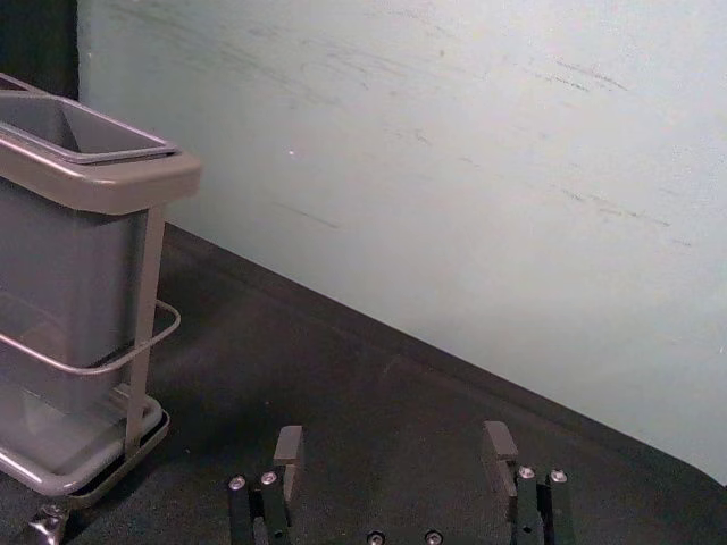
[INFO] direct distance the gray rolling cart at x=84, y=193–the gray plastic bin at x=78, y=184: 0.3 centimeters
